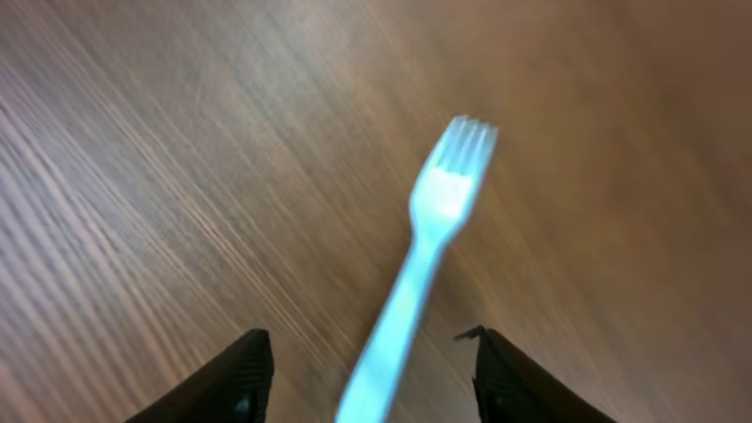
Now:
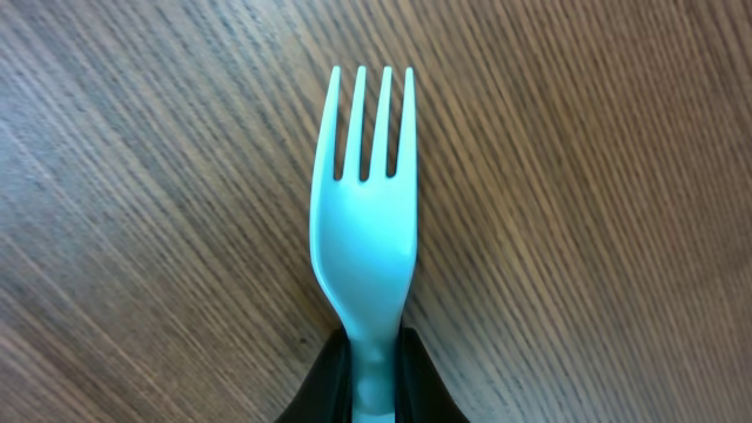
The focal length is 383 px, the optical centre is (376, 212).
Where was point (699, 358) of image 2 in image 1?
[617, 267]
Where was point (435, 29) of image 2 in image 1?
[436, 82]
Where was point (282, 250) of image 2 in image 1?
[361, 199]
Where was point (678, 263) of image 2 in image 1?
[593, 205]
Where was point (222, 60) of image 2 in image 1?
[332, 104]
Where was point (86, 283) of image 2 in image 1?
[264, 218]
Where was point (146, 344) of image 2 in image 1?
[291, 252]
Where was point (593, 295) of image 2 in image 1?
[541, 225]
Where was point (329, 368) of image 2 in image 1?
on the gripper
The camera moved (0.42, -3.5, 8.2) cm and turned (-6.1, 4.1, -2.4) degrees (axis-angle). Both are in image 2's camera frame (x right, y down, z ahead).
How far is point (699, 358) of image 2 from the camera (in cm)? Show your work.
In image 1: (617, 267)
Lens distortion: small
Without the rotation = (617, 267) rotated by (6.1, -4.1, 2.4) degrees = (577, 233)
Shift in y = 233 - 358 = -125 px
Pixels from centre = 233 - 212 = 21 px
Depth = (focal length × move down - pixels from centre × move ahead) / shift = (383 × (-3.5) - 21 × 8.2) / (-125) = (-1340.5 - 172.2) / (-125) = -1512.7 / (-125) = 12.1 cm
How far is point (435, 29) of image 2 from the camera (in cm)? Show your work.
In image 1: (436, 82)
Lens distortion: small
Without the rotation = (436, 82) rotated by (6.1, -4.1, 2.4) degrees = (417, 38)
Shift in x = 417 - 435 = -18 px
Pixels from centre = 417 - 376 = 41 px
Depth = (focal length × move right - pixels from centre × move ahead) / shift = (383 × 0.42 - 41 × 8.2) / (-18) = (160.86 - 336.2) / (-18) = -175.34 / (-18) = 9.7 cm
